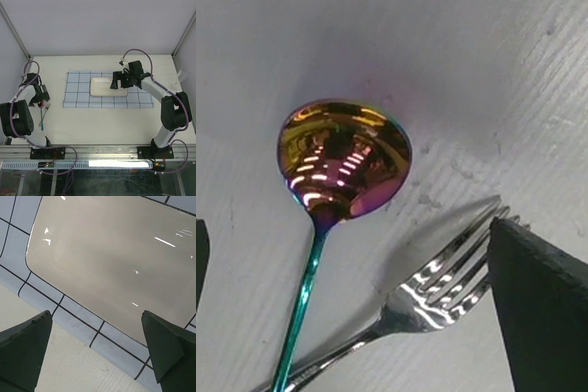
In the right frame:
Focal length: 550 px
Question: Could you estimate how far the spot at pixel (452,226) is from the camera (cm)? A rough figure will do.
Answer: 18 cm

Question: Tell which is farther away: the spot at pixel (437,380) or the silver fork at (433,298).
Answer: the spot at pixel (437,380)

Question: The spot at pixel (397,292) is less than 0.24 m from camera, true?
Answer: yes

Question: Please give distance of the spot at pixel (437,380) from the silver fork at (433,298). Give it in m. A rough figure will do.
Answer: 0.05 m

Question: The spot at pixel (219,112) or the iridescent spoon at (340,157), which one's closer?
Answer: the iridescent spoon at (340,157)

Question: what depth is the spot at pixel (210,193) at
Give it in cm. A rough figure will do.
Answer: 18 cm

